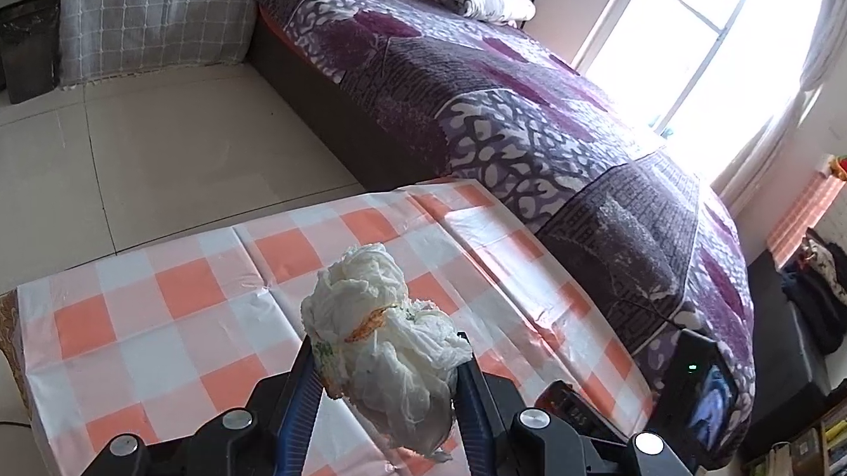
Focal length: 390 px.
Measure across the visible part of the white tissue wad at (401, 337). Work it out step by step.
Physical size ~ 4.1 cm
Endpoints: (337, 397), (436, 306)
Size in pixels = sqrt((436 - 337)**2 + (397 - 306)**2) = 134 px
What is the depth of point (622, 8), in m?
1.850
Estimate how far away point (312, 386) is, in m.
0.102
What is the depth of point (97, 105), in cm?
81.4
